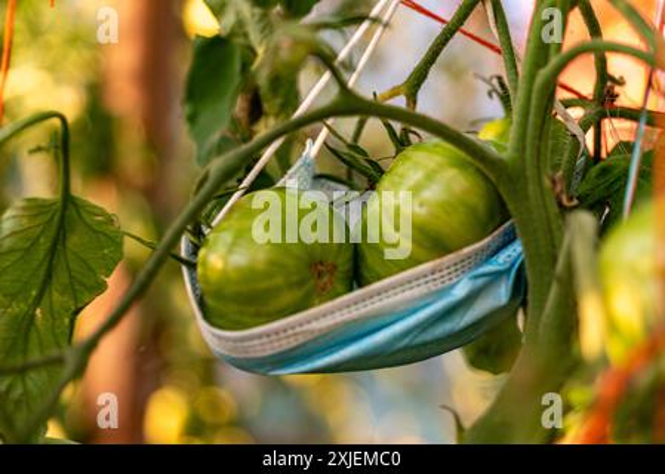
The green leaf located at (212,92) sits seven hundred thirty-seven millimetres from the camera.
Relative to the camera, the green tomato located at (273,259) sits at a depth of eight hundred millimetres.
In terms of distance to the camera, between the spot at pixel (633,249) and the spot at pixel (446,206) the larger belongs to the spot at pixel (446,206).
